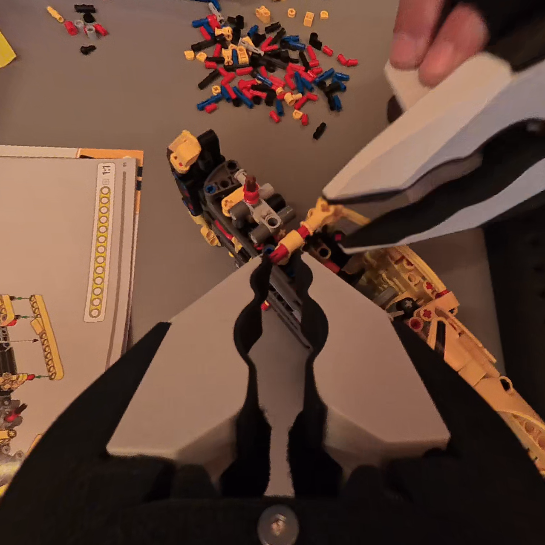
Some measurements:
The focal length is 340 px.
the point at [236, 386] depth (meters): 0.075
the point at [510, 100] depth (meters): 0.107
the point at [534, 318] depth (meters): 0.251
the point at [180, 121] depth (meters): 0.304
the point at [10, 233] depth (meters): 0.259
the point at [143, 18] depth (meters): 0.336
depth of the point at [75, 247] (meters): 0.260
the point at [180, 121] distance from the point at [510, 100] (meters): 0.260
